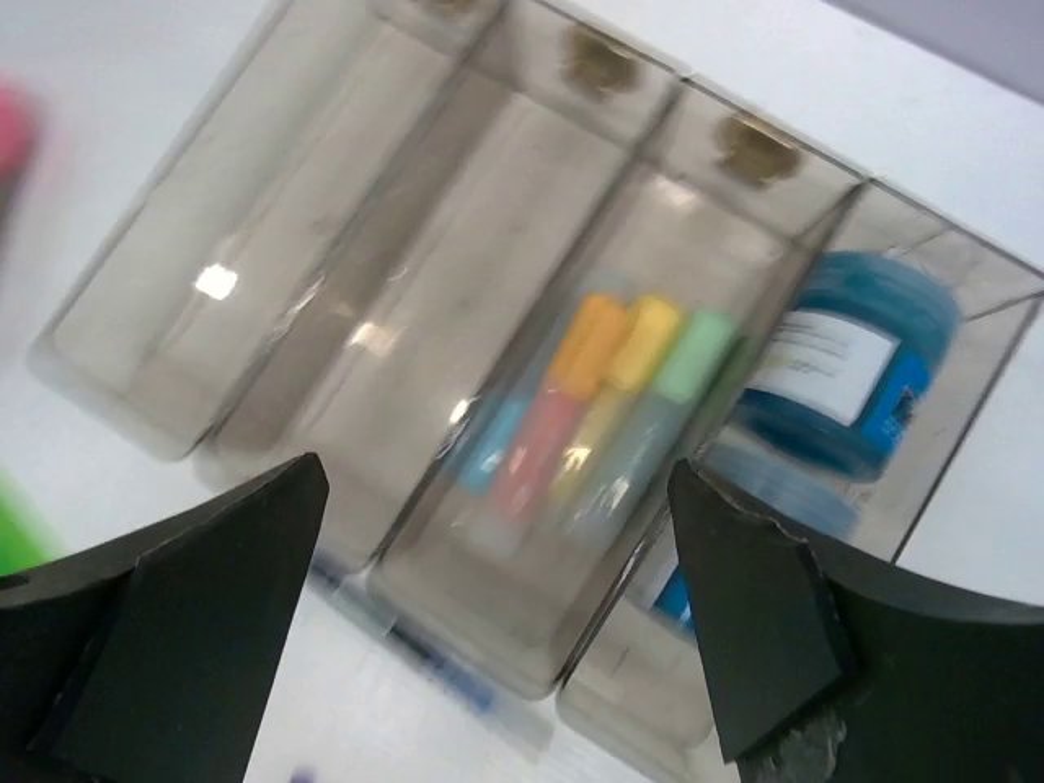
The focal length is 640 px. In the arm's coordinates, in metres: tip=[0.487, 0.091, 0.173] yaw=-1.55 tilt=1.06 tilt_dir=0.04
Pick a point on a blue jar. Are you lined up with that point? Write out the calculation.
Blue jar: at (849, 367)
Spot straight below the gripper: (515, 491)
Error right in the image ≈ 0.125 m
Error up in the image ≈ 0.044 m
Image right, in the arm's axes = (cos(yaw), sin(yaw)) = (cos(-1.55), sin(-1.55)) = (0.021, -1.000)
Image up, in the arm's axes = (-sin(yaw), cos(yaw)) = (1.000, 0.021)
Move = error right × image right + error up × image up = 0.125 × (0.021, -1.000) + 0.044 × (1.000, 0.021) = (0.047, -0.124) m
New position = tip + move = (0.487, 0.091) + (0.047, -0.124) = (0.534, -0.033) m
Distance to move = √(0.047² + (-0.124)²) = 0.133 m
Lined up (within 0.02 m)? 0.133 ≥ 0.02, so no
